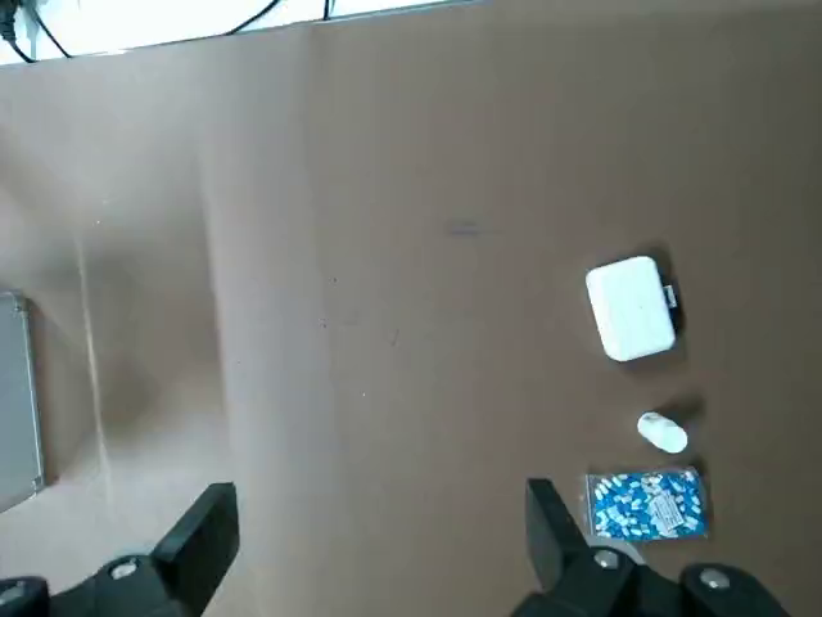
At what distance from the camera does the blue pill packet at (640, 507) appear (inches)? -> 22.7 inches
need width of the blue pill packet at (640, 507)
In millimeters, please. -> 79 millimeters
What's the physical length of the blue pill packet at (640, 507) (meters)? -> 0.135 meters
